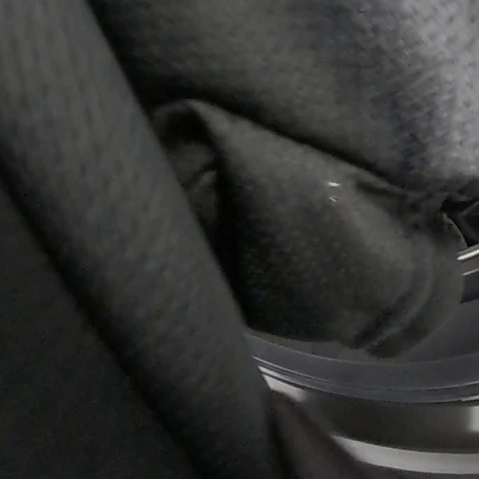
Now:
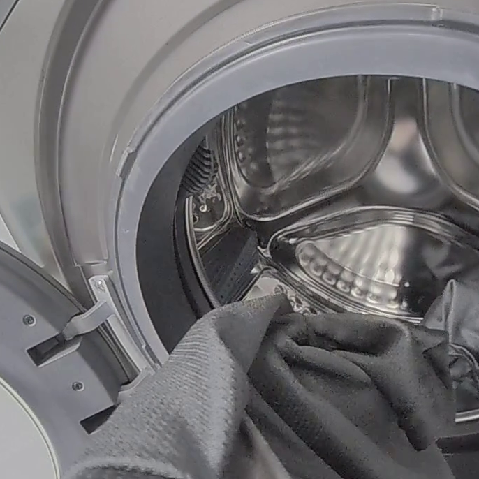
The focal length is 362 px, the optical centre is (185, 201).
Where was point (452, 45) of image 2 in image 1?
moved
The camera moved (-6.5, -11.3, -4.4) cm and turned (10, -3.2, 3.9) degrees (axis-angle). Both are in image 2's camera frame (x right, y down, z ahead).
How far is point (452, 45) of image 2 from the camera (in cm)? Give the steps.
Match in image 1: it moved, so can't triangulate
Depth by eye ≈ 8.6 cm
